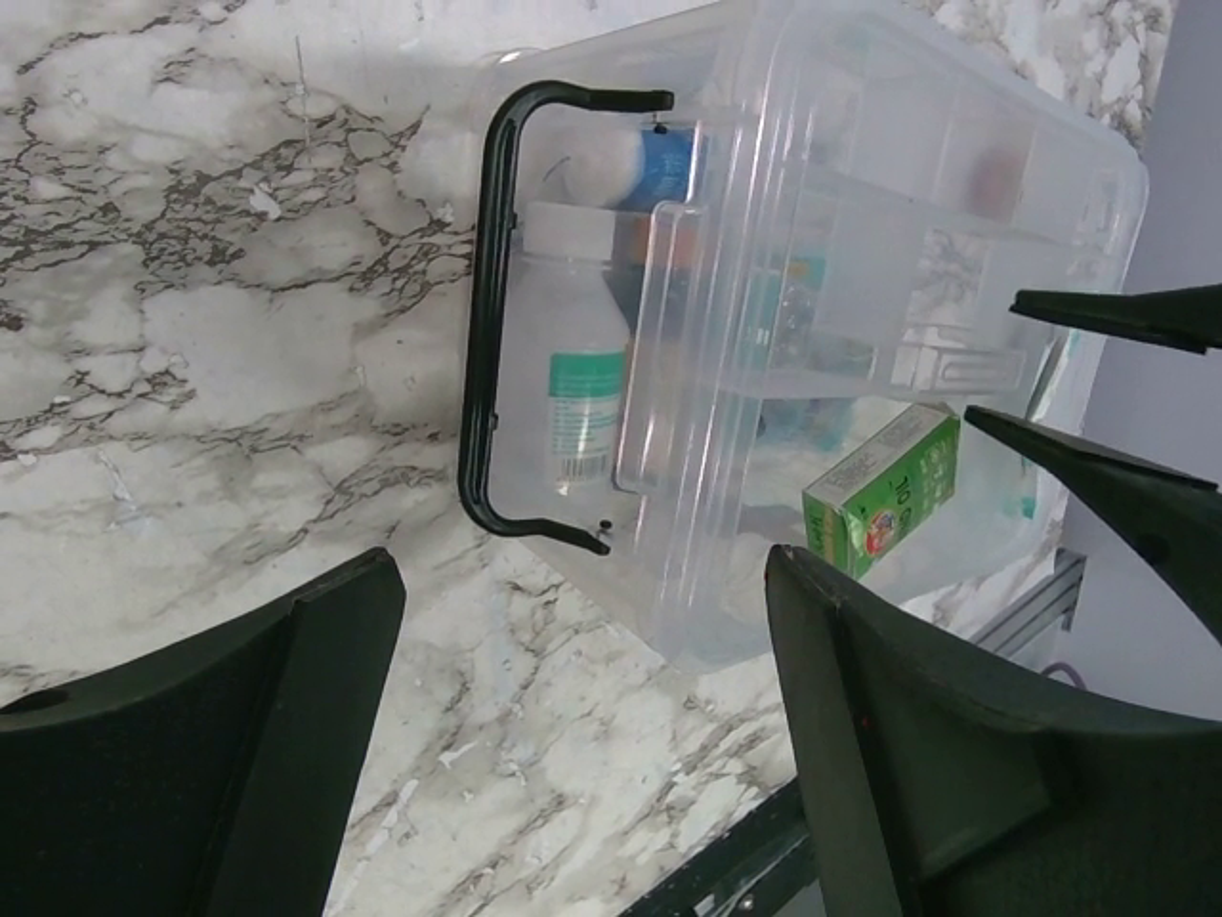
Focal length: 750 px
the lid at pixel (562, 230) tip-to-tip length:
3 centimetres
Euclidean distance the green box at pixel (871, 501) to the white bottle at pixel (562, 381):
10 centimetres
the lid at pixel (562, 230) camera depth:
23 centimetres
